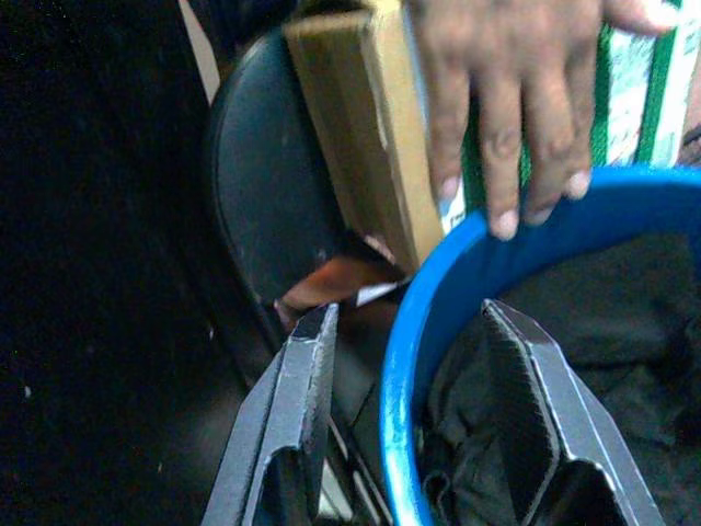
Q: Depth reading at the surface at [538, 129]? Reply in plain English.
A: The depth is 20.2 cm.
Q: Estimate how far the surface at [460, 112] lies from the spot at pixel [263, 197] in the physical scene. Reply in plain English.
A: Around 17.6 cm, point to point.
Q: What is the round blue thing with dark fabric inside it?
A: It looks like an open blue tub or bin.
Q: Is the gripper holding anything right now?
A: Nothing visible between its jaws.
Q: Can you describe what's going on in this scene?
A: A gripper reaches toward a round blue container with dark cloth inside. A person's hand rests near the container's rim, in front of a green and white item and a brown cardboard box. The left side of the view is mostly dark.
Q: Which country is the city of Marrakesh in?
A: Marrakesh is in Morocco.
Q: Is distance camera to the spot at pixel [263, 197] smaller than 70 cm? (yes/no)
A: Yes.
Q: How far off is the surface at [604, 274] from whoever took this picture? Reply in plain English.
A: 27.9 cm, roughly.
